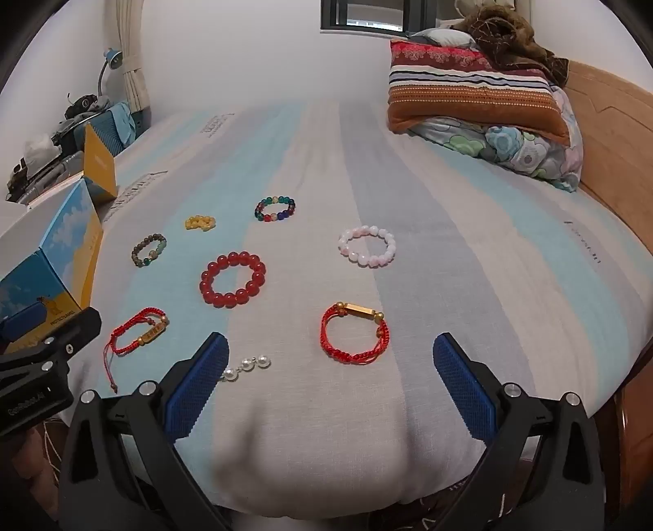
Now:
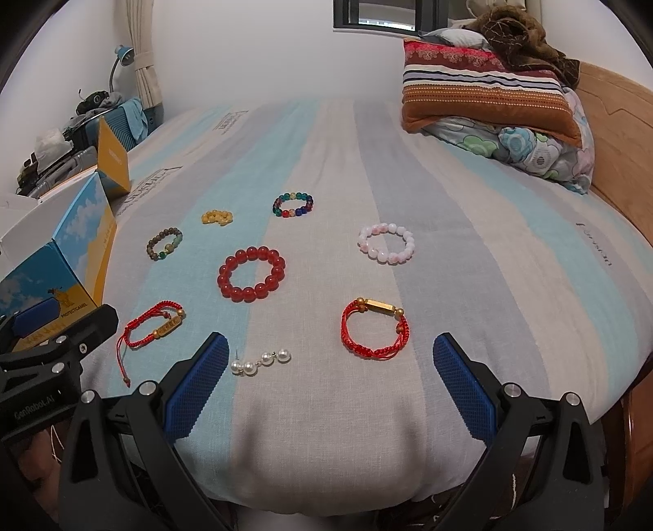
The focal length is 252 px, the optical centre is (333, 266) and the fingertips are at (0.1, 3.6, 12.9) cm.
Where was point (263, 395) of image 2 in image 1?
[243, 401]
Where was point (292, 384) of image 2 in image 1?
[271, 390]
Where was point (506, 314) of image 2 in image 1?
[490, 317]
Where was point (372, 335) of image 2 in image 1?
[351, 340]
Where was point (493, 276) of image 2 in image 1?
[476, 278]
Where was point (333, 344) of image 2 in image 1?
[310, 350]
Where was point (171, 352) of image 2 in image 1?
[154, 359]
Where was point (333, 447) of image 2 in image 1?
[312, 453]
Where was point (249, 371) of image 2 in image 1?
[229, 377]
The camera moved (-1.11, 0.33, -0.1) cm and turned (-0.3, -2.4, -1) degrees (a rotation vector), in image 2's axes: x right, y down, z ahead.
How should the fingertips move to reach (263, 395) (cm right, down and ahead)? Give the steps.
In image 1: (243, 401)
Lens distortion: too large to triangulate
Depth by eye ≈ 17.0 cm
Right of the camera ≈ -5.4 cm
Down from the camera ≈ 9.9 cm
Offset = (right, down, depth) - fingertips = (-5.4, 9.9, 17.0) - (0.1, 3.6, 12.9) = (-5.5, 6.3, 4.1) cm
If I closed now, would that point be between the fingertips? no
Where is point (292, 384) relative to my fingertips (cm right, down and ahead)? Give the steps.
In image 1: (271, 390)
Lens distortion: too large to triangulate
Depth by eye ≈ 17.9 cm
Right of the camera ≈ -3.2 cm
Down from the camera ≈ 9.2 cm
Offset = (right, down, depth) - fingertips = (-3.2, 9.2, 17.9) - (0.1, 3.6, 12.9) = (-3.3, 5.6, 5.0) cm
If I closed now, would that point be between the fingertips? no
